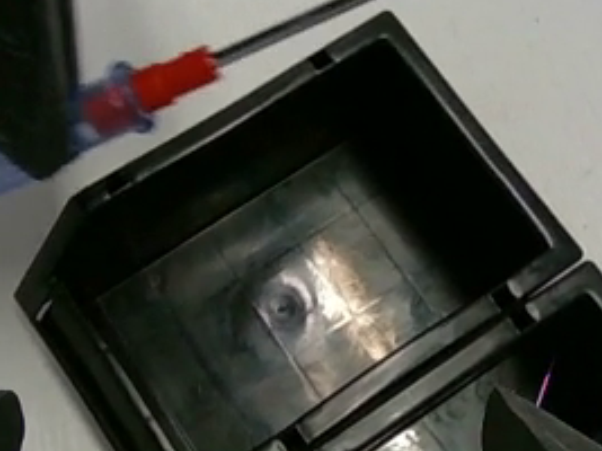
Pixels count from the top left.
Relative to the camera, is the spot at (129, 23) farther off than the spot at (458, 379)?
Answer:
Yep
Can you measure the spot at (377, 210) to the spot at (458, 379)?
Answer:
4.7 inches
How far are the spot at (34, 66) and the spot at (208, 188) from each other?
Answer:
5.4 inches
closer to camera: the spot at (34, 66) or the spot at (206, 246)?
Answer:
The spot at (34, 66)
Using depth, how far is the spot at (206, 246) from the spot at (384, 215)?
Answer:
3.2 inches
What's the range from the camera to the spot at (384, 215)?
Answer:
15.8 inches
